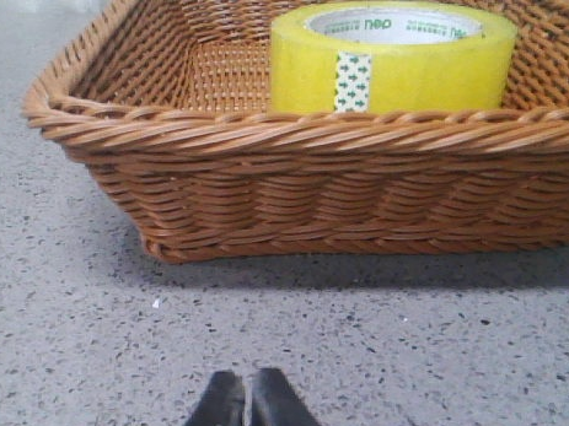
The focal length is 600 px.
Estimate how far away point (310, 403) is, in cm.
17.9
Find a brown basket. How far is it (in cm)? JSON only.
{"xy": [286, 190], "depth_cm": 20.1}
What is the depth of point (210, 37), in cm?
45.4
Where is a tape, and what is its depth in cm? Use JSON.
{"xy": [344, 55], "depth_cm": 24.5}
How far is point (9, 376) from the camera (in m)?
0.19
